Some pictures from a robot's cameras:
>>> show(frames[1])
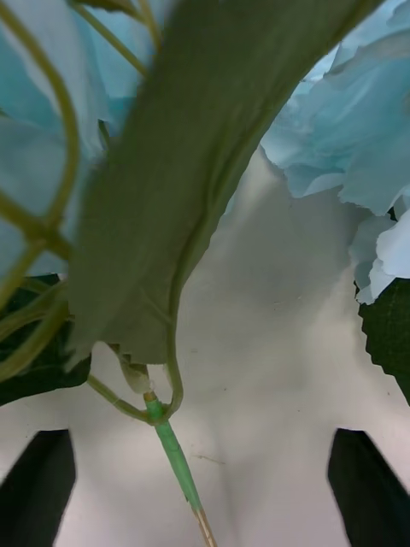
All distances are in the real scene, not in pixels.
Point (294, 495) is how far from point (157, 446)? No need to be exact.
In the real scene, point (157, 446) and point (294, 495) are separated by 62 millimetres, point to point.
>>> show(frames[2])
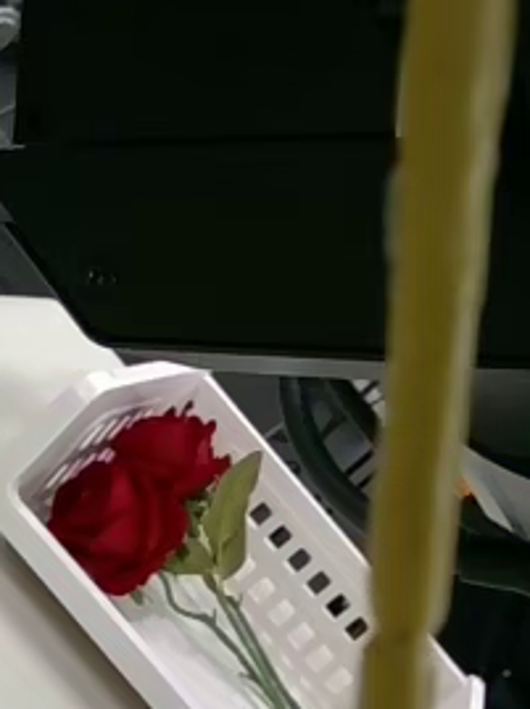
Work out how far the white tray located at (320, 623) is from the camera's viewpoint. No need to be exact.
The camera is separated from the white tray located at (320, 623) by 840 millimetres.
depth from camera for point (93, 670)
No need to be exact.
Point (93, 670) appears at a camera distance of 629 millimetres.
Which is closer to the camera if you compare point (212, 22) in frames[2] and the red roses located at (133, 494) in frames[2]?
The nearer to the camera, of point (212, 22) in frames[2] and the red roses located at (133, 494) in frames[2], is point (212, 22) in frames[2].
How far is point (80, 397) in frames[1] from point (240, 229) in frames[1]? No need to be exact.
The actual distance between point (80, 397) in frames[1] and point (240, 229) in frames[1] is close to 81 millimetres.
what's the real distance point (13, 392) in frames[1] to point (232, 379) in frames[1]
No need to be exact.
The distance from point (13, 392) in frames[1] to point (232, 379) in frames[1] is 73 millimetres.
